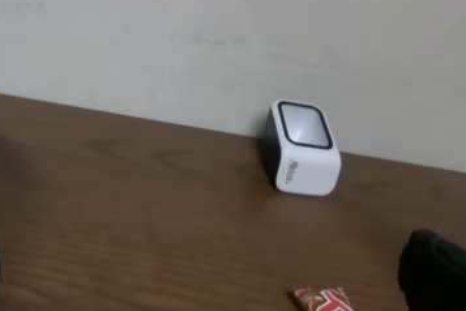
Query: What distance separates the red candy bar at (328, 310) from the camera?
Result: 37.4cm
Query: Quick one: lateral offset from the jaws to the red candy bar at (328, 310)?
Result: Right by 11.7cm
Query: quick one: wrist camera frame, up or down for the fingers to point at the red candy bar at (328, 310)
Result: Down
